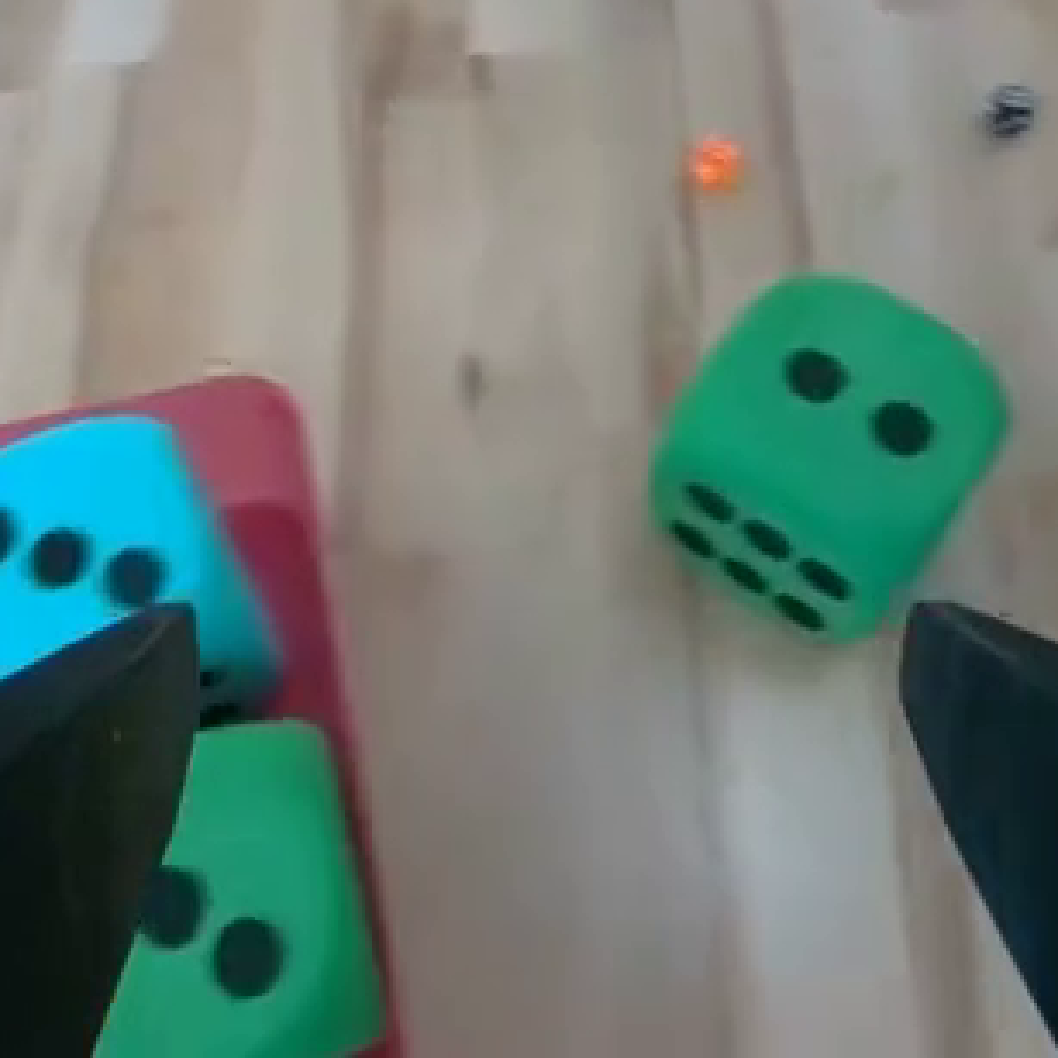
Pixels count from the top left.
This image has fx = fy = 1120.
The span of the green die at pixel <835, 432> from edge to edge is 7.7 cm.
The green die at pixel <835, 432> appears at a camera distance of 30.0 cm.
